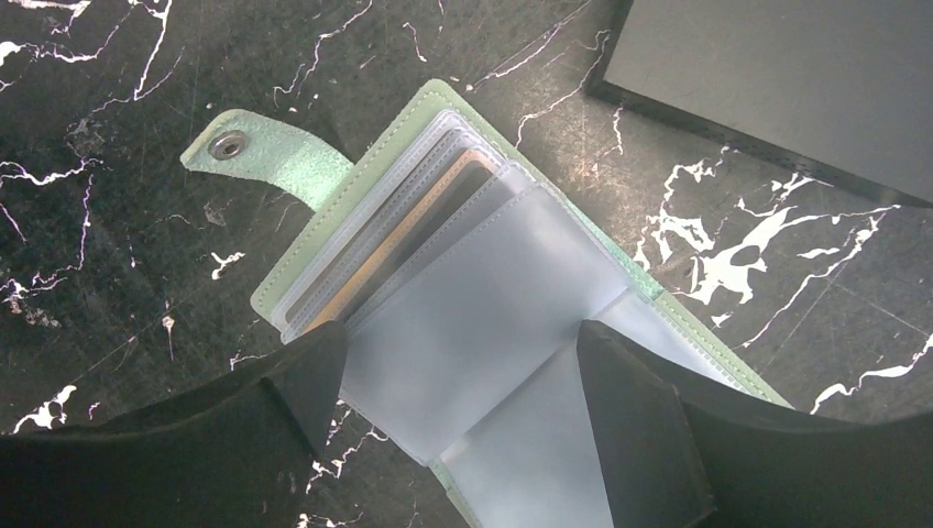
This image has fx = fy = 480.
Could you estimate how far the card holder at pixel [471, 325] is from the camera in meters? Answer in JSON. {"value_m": 0.144}
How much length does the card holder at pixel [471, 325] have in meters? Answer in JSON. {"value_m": 0.091}
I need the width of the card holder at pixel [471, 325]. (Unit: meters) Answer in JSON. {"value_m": 0.047}
